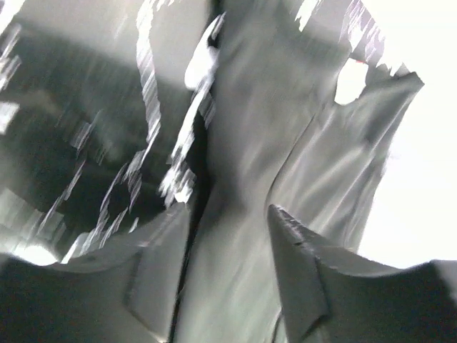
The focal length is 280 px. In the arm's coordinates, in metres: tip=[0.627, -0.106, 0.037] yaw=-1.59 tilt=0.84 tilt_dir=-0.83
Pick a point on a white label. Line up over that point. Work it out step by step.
White label: pixel (8, 108)
Spot straight below the gripper: (210, 201)
Gap right in the picture ≈ -0.082 m
Gap up in the picture ≈ 0.055 m
Picture right, in the arm's axes = (cos(yaw), sin(yaw)) = (cos(-1.59), sin(-1.59)) = (-0.019, -1.000)
Picture up, in the arm's axes = (-sin(yaw), cos(yaw)) = (1.000, -0.019)
Move = gap right · picture right + gap up · picture up = -0.082 · (-0.019, -1.000) + 0.055 · (1.000, -0.019) = (0.057, 0.081) m
New position = tip + move = (0.627, -0.106) + (0.057, 0.081) = (0.684, -0.025) m
Length of the move = √(0.057² + 0.081²) = 0.099 m
Lined up before moving (within 0.02 m)? 0.099 ≥ 0.02, so no
